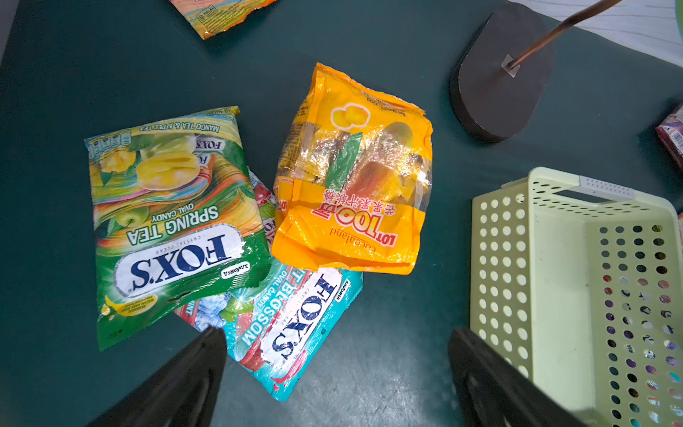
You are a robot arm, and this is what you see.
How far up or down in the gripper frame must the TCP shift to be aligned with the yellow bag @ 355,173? Up: 1.4 cm.
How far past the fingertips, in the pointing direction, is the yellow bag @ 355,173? 14.8 cm.
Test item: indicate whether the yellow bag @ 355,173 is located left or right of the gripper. Right.
